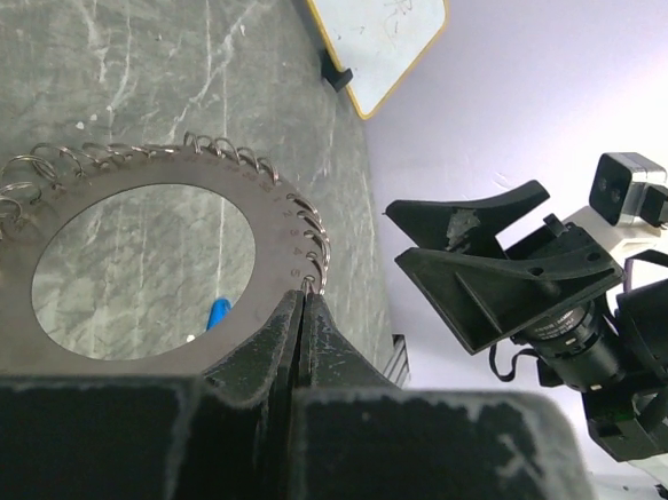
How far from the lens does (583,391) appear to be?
13.92 inches

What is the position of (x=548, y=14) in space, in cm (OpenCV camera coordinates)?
(30.8, -34.0, 64.5)

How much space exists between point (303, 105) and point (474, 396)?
49.0cm

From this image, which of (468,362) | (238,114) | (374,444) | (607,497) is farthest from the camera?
(468,362)

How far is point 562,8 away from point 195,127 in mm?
592

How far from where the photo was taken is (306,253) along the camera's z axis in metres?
0.183

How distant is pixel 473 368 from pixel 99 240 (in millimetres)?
710

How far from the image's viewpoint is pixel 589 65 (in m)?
0.642

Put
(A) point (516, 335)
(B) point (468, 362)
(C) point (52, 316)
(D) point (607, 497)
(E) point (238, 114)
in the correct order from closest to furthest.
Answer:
(C) point (52, 316) → (A) point (516, 335) → (E) point (238, 114) → (D) point (607, 497) → (B) point (468, 362)

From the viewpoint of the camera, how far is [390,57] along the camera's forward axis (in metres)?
0.595

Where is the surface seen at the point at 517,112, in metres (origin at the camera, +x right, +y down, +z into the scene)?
(0.279, -0.210, 0.685)

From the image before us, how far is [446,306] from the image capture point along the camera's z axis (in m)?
0.288

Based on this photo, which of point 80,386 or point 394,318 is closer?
point 80,386

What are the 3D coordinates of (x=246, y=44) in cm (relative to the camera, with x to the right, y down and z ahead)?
(-7.7, -18.1, 39.0)

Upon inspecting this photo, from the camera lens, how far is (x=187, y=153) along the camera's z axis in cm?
21.3

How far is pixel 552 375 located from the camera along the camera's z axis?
36.4cm

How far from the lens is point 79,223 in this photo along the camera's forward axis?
0.223m

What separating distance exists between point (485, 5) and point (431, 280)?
57.2 cm

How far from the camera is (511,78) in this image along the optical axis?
67.9 centimetres

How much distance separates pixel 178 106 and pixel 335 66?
29.1cm

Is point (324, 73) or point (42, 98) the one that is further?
point (324, 73)

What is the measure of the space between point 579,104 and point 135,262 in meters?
0.657

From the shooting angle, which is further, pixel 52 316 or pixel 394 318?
pixel 394 318
